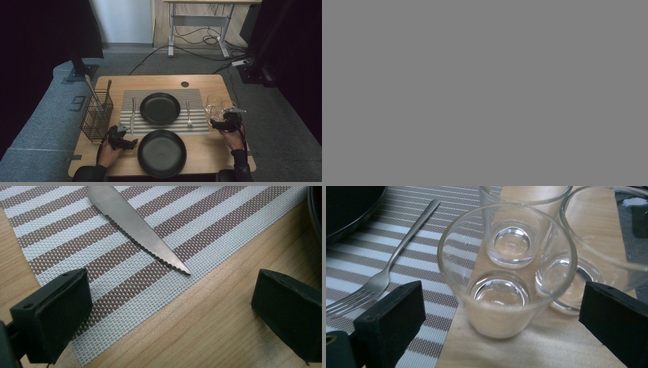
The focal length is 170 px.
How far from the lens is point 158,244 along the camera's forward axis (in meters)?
0.110

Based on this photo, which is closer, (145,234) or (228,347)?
(228,347)

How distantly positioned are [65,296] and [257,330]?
9.7 centimetres

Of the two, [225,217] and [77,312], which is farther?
[225,217]

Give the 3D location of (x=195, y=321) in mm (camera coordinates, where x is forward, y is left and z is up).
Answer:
(92, -19, -25)

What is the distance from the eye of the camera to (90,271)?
10.3cm

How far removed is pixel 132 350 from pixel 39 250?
8.9 centimetres

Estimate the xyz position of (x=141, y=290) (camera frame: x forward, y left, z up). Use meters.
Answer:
(0.098, 0.012, -0.008)

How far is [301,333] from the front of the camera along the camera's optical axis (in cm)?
6.1

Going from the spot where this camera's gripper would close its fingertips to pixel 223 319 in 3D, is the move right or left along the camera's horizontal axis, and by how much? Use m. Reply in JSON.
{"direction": "right", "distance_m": 0.025}

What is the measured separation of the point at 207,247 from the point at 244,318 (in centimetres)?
5.0

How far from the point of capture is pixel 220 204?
0.413 feet

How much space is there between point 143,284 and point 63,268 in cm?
5.2

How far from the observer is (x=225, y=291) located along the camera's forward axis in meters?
0.099

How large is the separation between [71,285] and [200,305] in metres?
0.068

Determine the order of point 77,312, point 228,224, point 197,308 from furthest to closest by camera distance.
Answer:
point 228,224
point 197,308
point 77,312

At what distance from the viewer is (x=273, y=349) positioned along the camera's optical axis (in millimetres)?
87

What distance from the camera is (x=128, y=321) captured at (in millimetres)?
91

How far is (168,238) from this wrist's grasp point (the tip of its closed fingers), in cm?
2.9

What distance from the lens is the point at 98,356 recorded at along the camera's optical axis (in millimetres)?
84

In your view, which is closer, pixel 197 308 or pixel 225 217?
pixel 197 308

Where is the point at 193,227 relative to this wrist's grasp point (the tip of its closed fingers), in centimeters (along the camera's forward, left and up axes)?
(0.5, -1.4, 3.7)

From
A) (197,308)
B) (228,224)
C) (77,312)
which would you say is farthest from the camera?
(228,224)

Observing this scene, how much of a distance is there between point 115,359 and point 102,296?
0.035m

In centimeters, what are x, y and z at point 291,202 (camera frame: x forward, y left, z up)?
(12.8, -10.2, 5.8)

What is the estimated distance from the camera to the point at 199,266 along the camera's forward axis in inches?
4.12

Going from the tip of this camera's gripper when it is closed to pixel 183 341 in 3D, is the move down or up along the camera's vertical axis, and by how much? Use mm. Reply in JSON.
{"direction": "down", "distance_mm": 33}
